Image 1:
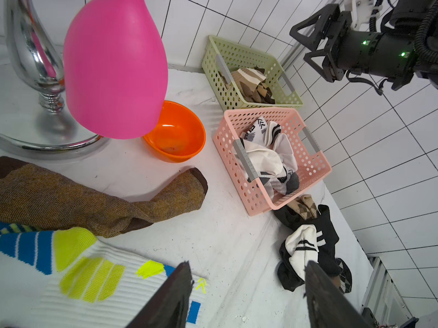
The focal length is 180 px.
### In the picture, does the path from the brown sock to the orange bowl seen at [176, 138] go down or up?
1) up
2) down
1)

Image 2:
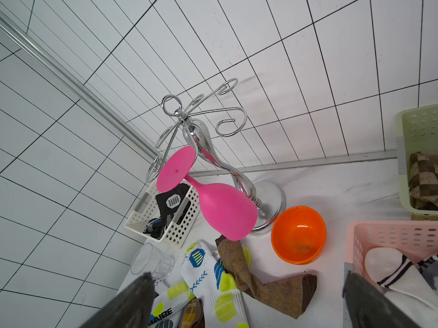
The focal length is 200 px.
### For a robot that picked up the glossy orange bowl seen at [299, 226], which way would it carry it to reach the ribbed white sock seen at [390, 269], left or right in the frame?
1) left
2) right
2)

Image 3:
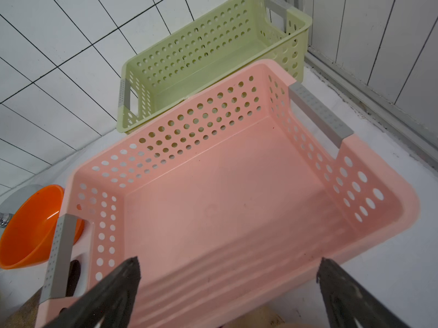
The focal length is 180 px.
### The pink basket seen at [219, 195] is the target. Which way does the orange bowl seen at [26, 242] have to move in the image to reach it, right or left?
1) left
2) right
2)

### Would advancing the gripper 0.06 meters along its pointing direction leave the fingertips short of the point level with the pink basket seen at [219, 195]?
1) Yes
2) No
1)

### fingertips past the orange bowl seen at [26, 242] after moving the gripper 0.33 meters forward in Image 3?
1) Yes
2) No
1)

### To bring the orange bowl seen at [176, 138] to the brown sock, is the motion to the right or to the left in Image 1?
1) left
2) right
1)

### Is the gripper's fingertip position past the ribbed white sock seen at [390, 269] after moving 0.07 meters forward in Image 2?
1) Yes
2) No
2)

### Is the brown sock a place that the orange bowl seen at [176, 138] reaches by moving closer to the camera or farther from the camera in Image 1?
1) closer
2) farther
1)

